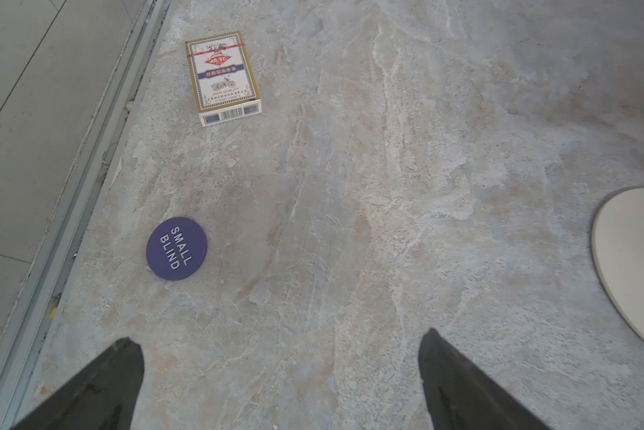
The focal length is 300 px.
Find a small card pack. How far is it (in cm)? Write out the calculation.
Pixel: (218, 62)
Opposite edges: (193, 84), (252, 72)
Size in the image = √((252 − 193)² + (84 − 72)²) = 60 px
Physical size ≈ 5.6 cm
Depth = focal length × physical size ÷ size in the image = 300 × 5.6 ÷ 60 = 28.0 cm
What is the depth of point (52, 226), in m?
0.290
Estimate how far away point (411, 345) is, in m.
0.209
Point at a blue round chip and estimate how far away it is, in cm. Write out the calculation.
Pixel: (176, 248)
Opposite edges: (156, 228), (197, 269)
Size in the image = √((197 − 156)² + (269 − 228)²) = 58 px
Physical size ≈ 4.7 cm
Depth = focal length × physical size ÷ size in the image = 300 × 4.7 ÷ 58 = 24.3 cm
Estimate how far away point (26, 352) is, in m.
0.225
